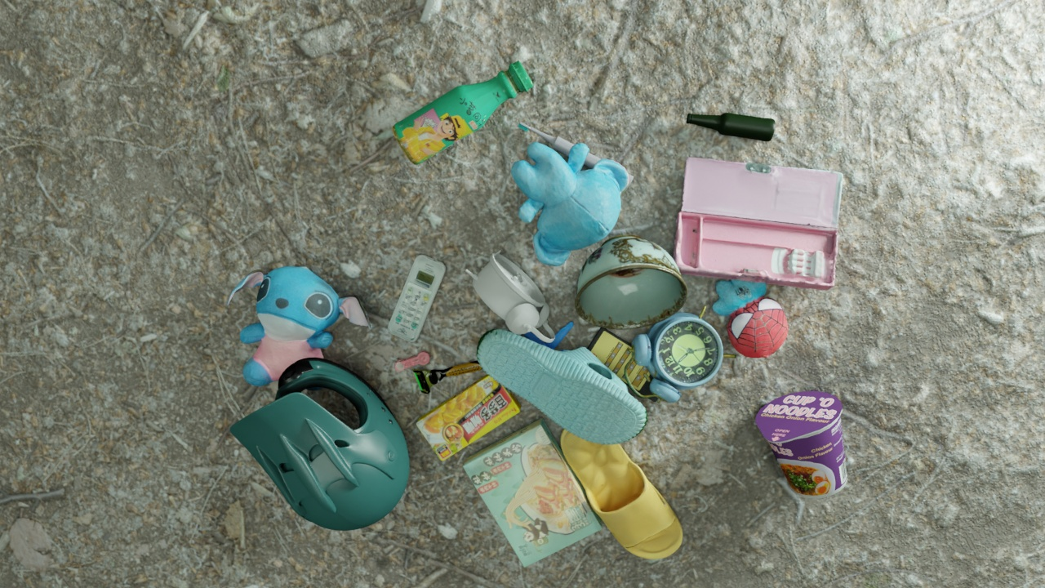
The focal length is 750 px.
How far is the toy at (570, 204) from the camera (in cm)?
107.8
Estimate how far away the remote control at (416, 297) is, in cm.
115.7
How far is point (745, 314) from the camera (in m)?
1.075
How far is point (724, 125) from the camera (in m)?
1.066
